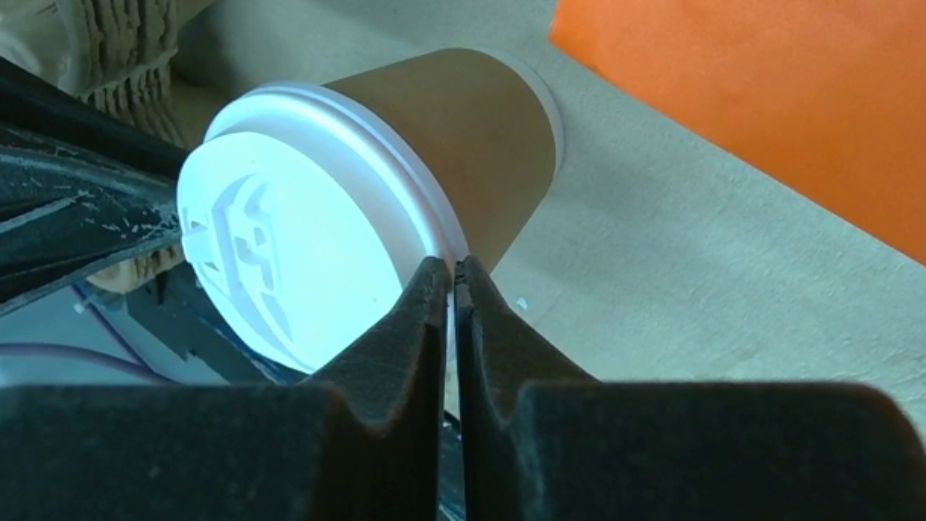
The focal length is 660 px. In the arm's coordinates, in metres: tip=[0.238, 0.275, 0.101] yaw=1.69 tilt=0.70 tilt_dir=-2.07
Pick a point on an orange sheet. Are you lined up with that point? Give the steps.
Orange sheet: pixel (834, 50)
Where the gripper would land if lowered straight down: (611, 130)
Gap right in the picture ≈ 0.062 m
Gap up in the picture ≈ 0.051 m
Picture right, in the arm's axes = (cos(yaw), sin(yaw)) = (cos(1.69), sin(1.69)) = (-0.119, 0.993)
Picture up, in the arm's axes = (-sin(yaw), cos(yaw)) = (-0.993, -0.119)
Move = gap right * picture right + gap up * picture up = 0.062 * (-0.119, 0.993) + 0.051 * (-0.993, -0.119) = (-0.058, 0.055) m
Target = tip + move = (0.238, 0.275) + (-0.058, 0.055) = (0.180, 0.330) m
Length of the move = sqrt((-0.058)^2 + 0.055^2) = 0.080 m
Lined up (within 0.02 m)? 0.080 >= 0.02, so no
